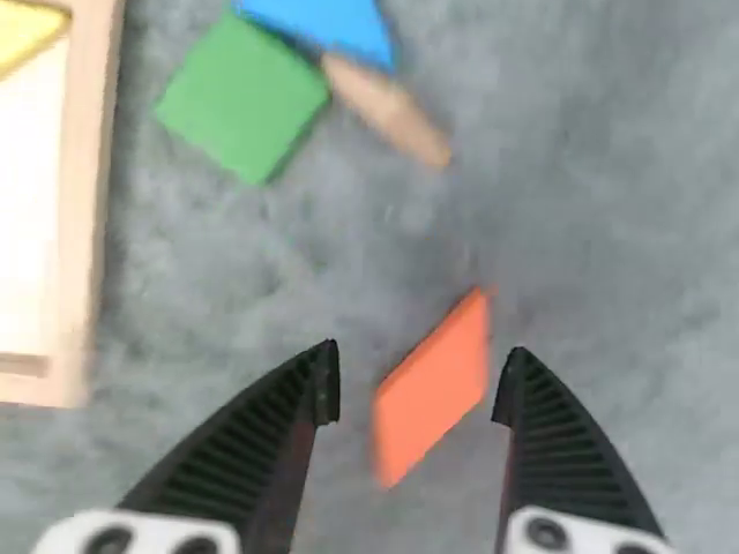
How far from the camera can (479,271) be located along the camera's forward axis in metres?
0.172

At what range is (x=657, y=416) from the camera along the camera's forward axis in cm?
19.4

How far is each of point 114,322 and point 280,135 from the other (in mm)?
78

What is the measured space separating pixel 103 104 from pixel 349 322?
0.309 feet

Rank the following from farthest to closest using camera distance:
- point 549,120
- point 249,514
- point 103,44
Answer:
point 549,120
point 103,44
point 249,514

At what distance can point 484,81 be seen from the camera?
15.7 centimetres

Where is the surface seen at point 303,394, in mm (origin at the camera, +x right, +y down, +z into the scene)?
(-12, 26, 108)

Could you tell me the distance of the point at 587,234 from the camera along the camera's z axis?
0.569 feet

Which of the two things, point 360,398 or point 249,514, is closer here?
point 249,514

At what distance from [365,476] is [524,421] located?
10.1 centimetres

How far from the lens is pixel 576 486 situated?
0.275 feet

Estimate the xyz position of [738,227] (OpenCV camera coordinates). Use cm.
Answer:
(12.7, -1.5, 17.8)

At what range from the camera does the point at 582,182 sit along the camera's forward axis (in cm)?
16.9

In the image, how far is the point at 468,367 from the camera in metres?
0.169

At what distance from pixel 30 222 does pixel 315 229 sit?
0.266 feet

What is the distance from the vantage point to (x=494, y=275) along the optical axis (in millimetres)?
173

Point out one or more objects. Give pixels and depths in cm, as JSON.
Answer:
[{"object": "green square", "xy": [243, 95], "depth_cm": 14.3}]

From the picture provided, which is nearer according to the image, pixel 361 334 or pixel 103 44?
pixel 103 44
